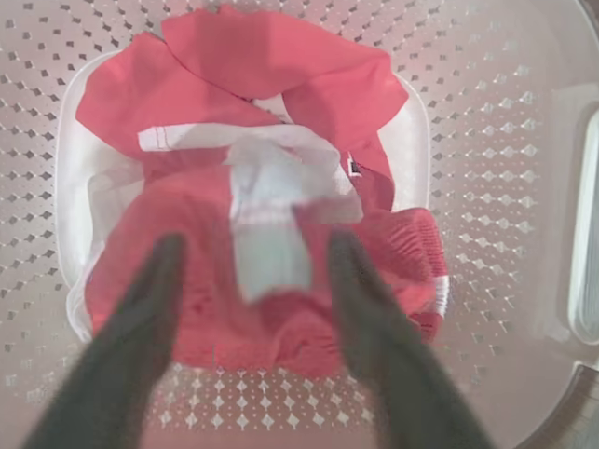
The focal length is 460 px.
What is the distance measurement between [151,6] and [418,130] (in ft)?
0.537

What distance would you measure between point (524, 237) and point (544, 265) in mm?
17

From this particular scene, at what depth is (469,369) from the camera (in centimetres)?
22.8

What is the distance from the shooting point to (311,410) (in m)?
0.240

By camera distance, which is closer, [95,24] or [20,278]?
[95,24]

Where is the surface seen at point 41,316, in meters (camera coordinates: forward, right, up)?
(0.269, -0.157, -0.056)

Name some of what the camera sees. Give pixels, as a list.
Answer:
- clothes [254, 71]

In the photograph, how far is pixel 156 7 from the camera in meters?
0.235

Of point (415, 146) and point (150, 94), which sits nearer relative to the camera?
point (150, 94)

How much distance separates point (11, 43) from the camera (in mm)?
242

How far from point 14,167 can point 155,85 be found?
13.0 cm

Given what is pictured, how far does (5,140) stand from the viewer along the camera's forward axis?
0.280m

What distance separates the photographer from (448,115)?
25.1cm

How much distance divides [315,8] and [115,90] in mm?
115

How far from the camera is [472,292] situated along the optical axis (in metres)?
0.240

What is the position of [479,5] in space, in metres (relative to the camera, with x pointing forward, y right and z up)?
(0.205, 0.079, 0.097)

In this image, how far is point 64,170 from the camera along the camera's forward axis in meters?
0.288
